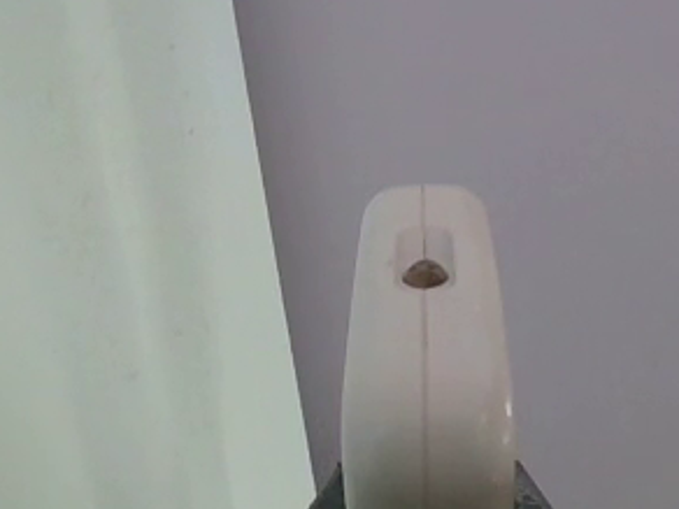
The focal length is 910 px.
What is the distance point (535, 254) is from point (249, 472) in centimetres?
30.0

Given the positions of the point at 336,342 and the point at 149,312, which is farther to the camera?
the point at 336,342

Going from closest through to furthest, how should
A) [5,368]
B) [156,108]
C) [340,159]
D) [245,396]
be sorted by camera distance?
1. [5,368]
2. [156,108]
3. [245,396]
4. [340,159]

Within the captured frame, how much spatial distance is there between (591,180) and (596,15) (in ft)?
0.414

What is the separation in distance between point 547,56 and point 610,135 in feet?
0.259

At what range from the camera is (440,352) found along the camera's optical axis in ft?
0.304

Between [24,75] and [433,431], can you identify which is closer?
[433,431]

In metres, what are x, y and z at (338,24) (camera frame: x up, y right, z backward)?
(0.183, 0.002, -0.752)

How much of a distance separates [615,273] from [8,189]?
494 millimetres

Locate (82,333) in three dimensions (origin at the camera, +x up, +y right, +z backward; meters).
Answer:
(-0.033, -0.103, -0.383)

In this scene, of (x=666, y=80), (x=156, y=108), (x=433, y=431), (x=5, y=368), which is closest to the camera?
(x=433, y=431)

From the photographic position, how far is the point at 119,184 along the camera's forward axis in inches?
17.41

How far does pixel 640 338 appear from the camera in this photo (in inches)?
27.58

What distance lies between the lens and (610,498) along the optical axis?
0.709 meters

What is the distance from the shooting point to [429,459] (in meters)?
0.087

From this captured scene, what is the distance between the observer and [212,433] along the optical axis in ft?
1.664

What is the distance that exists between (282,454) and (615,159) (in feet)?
1.121

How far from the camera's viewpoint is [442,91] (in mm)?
734

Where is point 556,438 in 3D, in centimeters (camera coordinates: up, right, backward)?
(-15.0, 17.8, -71.8)

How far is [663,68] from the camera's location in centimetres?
69.1

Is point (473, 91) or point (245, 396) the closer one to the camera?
point (245, 396)

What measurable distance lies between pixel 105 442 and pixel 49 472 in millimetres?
46

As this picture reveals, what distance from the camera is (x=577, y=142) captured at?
71.0cm
